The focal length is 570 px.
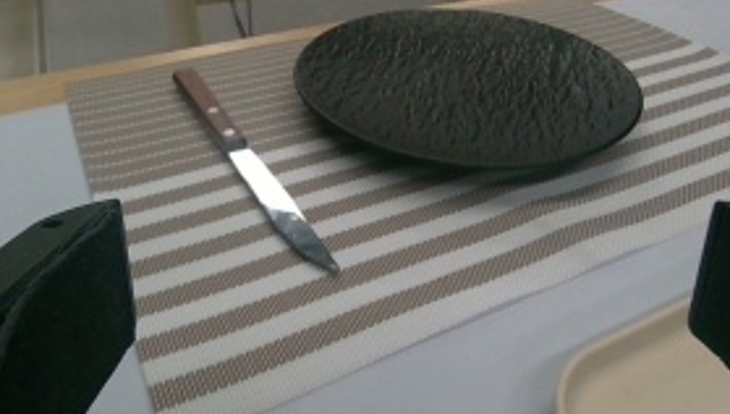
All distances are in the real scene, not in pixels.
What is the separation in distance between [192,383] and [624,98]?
0.922 feet

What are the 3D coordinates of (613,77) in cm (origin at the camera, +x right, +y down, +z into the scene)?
(15.4, -8.0, 35.5)

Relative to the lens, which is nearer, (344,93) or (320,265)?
(320,265)

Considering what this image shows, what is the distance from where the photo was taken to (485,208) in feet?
0.93

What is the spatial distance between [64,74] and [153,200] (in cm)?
22.7

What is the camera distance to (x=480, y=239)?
0.873ft

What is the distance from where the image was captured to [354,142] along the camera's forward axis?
0.33m

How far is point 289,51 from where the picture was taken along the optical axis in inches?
16.91

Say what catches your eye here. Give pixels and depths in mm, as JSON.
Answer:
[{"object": "woven striped cloth placemat", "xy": [451, 210], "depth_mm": 282}, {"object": "matt black plate", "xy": [472, 85], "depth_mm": 372}, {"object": "knife", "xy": [255, 171], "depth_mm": 296}]

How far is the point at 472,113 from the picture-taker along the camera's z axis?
1.125 ft

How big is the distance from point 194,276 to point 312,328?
0.193 ft

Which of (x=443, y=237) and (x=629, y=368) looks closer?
(x=629, y=368)

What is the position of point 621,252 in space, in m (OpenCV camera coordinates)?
(0.117, 0.021, 0.262)

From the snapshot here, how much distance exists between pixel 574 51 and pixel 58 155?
332 millimetres

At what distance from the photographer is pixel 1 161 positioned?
306 millimetres

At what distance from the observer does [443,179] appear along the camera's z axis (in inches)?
11.92

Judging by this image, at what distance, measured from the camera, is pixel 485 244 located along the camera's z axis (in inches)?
10.36
